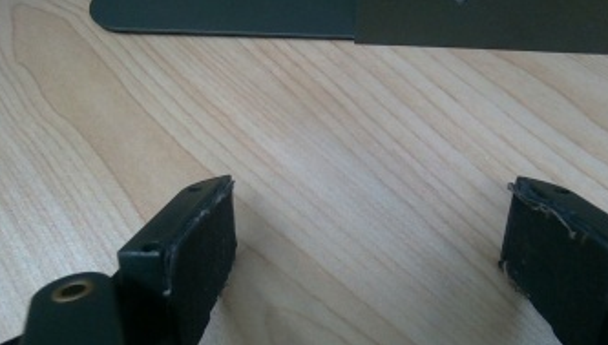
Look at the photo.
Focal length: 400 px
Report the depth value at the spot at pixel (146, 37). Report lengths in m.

0.151 metres

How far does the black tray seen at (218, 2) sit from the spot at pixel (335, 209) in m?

0.097 metres

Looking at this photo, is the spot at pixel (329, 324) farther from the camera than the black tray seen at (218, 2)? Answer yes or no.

no

